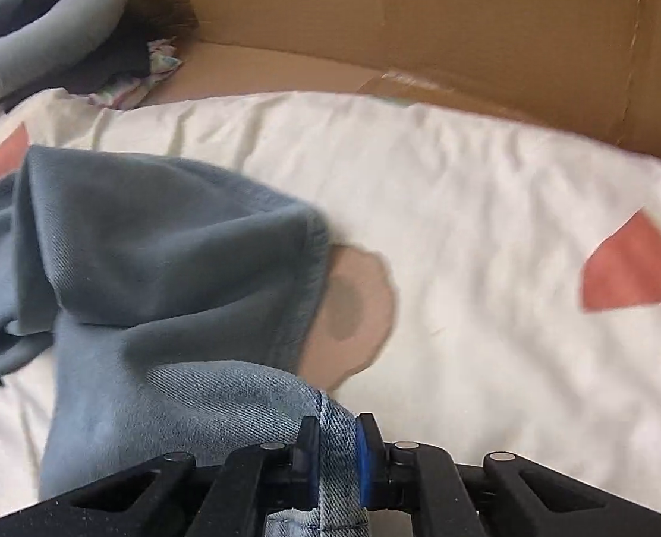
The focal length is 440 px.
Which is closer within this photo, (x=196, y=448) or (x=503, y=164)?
(x=196, y=448)

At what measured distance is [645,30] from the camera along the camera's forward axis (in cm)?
18.8

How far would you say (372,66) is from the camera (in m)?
0.39

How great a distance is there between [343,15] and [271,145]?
16.2 cm

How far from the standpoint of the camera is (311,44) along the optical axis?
1.387ft

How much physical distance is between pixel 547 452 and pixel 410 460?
0.10 meters

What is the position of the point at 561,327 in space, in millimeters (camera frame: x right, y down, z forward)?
(109, 25, 188)

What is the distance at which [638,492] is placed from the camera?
13.7cm

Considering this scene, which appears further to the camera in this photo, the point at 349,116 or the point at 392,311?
the point at 349,116

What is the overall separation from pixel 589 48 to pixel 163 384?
0.31 m

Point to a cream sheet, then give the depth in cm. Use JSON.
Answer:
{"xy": [494, 228], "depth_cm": 23.1}

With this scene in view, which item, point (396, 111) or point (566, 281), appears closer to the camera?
point (566, 281)

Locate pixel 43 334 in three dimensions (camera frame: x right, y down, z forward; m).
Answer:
(-0.210, 0.041, 0.271)

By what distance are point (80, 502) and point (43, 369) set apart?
245 mm

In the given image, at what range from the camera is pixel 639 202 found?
21.3cm

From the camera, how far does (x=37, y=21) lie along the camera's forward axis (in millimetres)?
410

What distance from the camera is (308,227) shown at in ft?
0.81

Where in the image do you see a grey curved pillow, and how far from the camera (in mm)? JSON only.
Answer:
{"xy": [24, 38], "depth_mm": 399}

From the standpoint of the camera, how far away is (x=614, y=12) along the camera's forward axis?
0.20 metres
